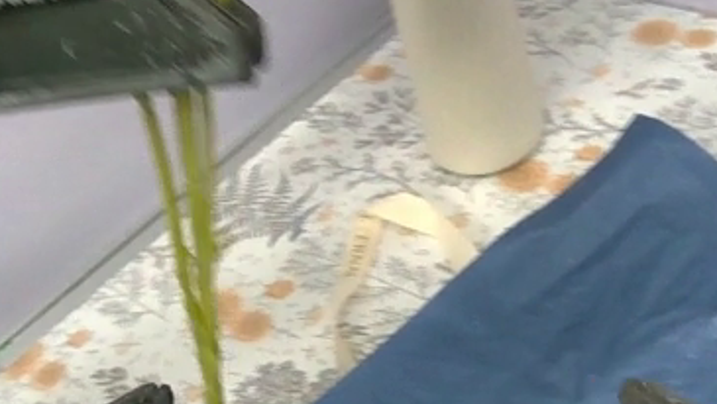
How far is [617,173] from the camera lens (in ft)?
1.95

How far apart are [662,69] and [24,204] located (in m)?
0.57

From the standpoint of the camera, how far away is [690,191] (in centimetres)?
57.2

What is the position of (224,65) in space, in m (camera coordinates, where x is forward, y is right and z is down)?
(0.196, -0.029, -0.030)

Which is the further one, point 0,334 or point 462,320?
point 0,334

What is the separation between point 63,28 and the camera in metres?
0.20

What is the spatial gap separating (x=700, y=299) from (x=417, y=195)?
25.6 cm

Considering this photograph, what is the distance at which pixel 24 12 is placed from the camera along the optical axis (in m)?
0.20

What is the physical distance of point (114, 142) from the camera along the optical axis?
2.683ft

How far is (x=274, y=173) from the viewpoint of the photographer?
2.539 feet

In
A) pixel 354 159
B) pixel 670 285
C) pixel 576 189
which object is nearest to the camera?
pixel 670 285

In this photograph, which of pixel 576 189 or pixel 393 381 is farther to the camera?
pixel 576 189

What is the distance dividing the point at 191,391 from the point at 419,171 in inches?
10.14

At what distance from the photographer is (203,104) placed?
218 mm

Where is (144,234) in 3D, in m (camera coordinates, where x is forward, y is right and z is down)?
(0.793, -0.196, 0.032)

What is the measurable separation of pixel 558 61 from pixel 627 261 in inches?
10.73

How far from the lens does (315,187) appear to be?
0.74 meters

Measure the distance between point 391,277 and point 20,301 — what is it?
0.38 metres

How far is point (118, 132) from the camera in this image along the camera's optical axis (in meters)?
0.82

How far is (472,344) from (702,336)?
0.14m

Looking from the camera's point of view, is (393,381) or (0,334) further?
(0,334)

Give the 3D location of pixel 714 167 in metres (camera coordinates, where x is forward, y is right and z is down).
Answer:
(0.581, 0.246, -0.023)

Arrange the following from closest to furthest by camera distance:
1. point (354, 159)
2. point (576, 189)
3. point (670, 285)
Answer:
point (670, 285) < point (576, 189) < point (354, 159)
